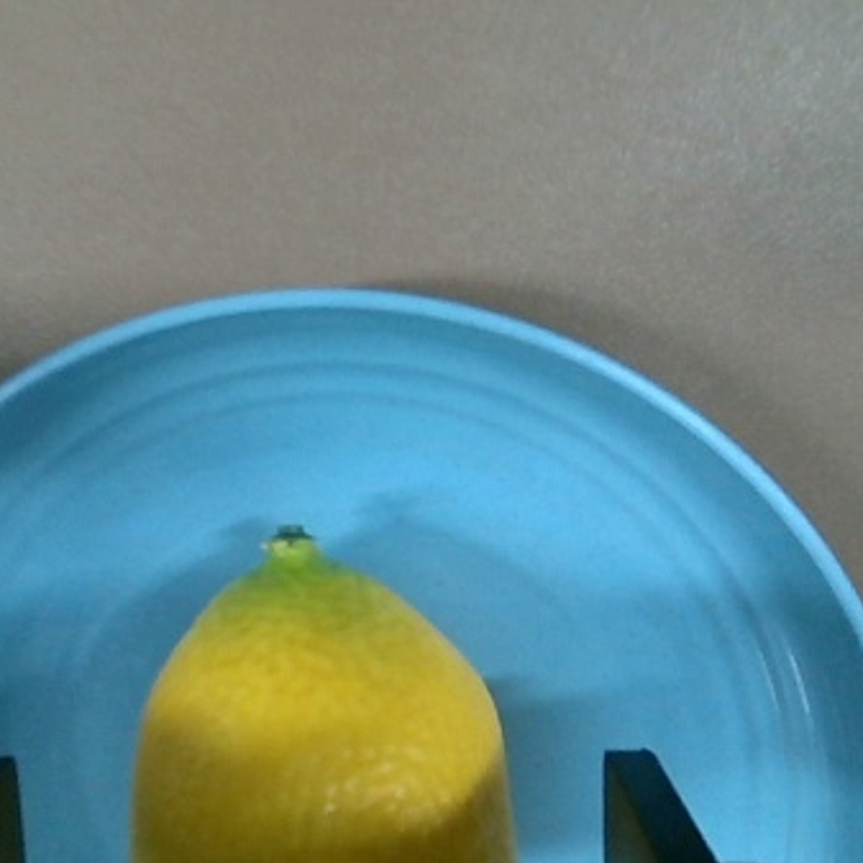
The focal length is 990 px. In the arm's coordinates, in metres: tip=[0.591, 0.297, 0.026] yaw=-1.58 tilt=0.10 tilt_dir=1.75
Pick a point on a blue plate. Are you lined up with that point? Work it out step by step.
Blue plate: at (656, 556)
Going straight down, the gripper lands at: (314, 766)
Error right in the picture ≈ 0.059 m
Error up in the picture ≈ 0.031 m
Picture right, in the arm's axes = (cos(yaw), sin(yaw)) = (cos(-1.58), sin(-1.58)) = (-0.009, -1.000)
Picture up, in the arm's axes = (-sin(yaw), cos(yaw)) = (1.000, -0.009)
Move = error right * picture right + error up * picture up = 0.059 * (-0.009, -1.000) + 0.031 * (1.000, -0.009) = (0.030, -0.059) m
New position = tip + move = (0.591, 0.297) + (0.030, -0.059) = (0.621, 0.238) m
Distance to move = sqrt(0.030^2 + (-0.059)^2) = 0.066 m
Lined up (within 0.02 m)? 0.066 >= 0.02, so no
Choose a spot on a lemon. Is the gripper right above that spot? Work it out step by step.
Lemon: at (323, 787)
Going straight down, the gripper lands at: (314, 766)
Error right in the picture ≈ 0.006 m
Error up in the picture ≈ 0.012 m (as if seen from straight overhead; perspective puts the point's pixel below the landing spot)
Picture right, in the arm's axes = (cos(yaw), sin(yaw)) = (cos(-1.58), sin(-1.58)) = (-0.009, -1.000)
Picture up, in the arm's axes = (-sin(yaw), cos(yaw)) = (1.000, -0.009)
Move = error right * picture right + error up * picture up = 0.006 * (-0.009, -1.000) + 0.012 * (1.000, -0.009) = (0.012, -0.006) m
New position = tip + move = (0.591, 0.297) + (0.012, -0.006) = (0.603, 0.291) m
Distance to move = sqrt(0.012^2 + (-0.006)^2) = 0.013 m
Lined up (within 0.02 m)? 0.013 < 0.02, so yes
